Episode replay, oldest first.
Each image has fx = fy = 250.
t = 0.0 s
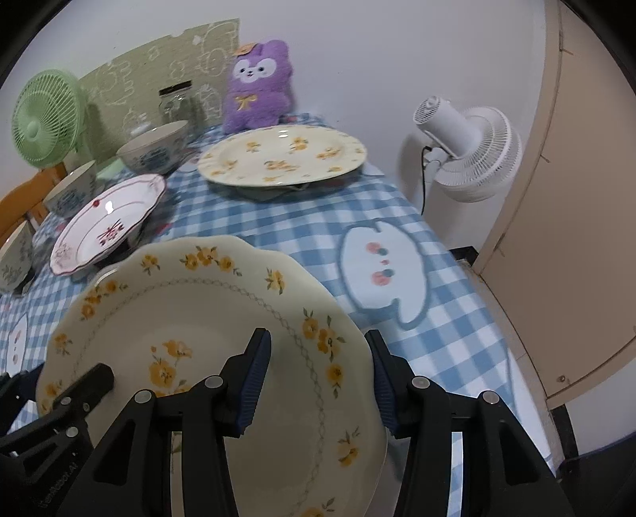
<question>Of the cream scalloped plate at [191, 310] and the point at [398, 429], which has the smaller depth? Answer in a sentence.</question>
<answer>The nearer one is the point at [398, 429].</answer>
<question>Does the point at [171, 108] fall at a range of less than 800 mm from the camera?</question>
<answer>Yes</answer>
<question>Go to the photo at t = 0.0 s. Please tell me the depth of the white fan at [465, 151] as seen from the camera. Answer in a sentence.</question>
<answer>It's 448 mm away.</answer>
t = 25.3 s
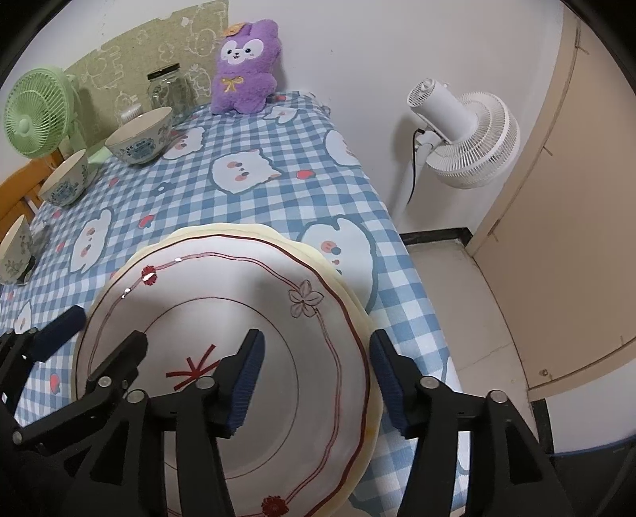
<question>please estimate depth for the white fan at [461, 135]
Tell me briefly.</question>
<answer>About 418 mm from the camera.</answer>
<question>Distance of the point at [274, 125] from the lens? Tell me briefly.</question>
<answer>Maybe 340 mm.</answer>
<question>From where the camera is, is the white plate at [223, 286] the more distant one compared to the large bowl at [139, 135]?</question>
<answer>No</answer>
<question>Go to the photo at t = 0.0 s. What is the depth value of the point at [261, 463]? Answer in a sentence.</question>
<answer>I'd say 90 mm.</answer>
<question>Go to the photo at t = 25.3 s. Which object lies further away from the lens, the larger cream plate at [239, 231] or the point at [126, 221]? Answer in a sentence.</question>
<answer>I'd go with the point at [126, 221].</answer>
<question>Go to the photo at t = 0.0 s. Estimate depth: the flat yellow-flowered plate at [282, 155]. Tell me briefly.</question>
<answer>Estimated at 309 mm.</answer>
